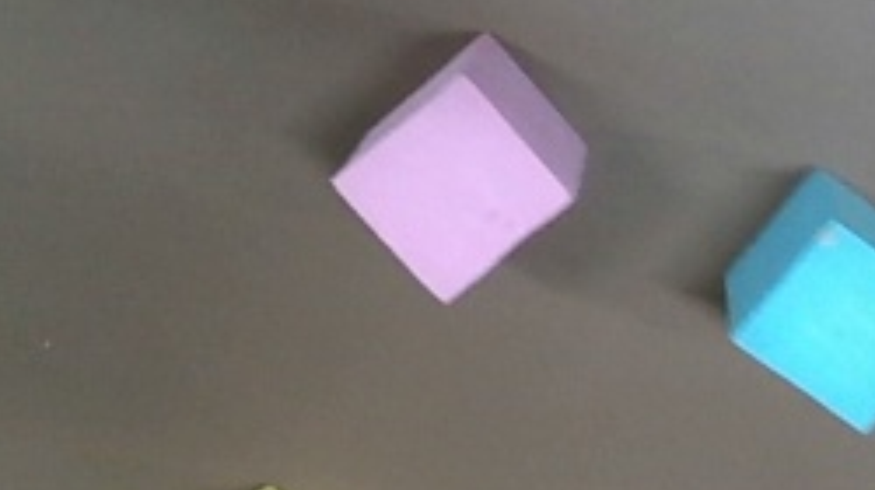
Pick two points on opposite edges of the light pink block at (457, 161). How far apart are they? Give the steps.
True size ≈ 6.2 cm
Opposite edges: (406, 103), (524, 238)
Size in pixels = √((524 − 406)² + (238 − 103)²) = 179 px
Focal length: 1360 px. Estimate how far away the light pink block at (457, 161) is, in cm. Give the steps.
Depth = focal length × true size / size in pixels = 1360 × 6.2 / 179 = 47.1 cm
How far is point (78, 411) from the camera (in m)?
0.57
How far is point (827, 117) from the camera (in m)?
0.52
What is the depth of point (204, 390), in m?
0.56
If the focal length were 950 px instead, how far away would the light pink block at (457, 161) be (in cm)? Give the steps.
Depth = focal length × true size / size in pixels = 950 × 6.2 / 179 = 32.9 cm
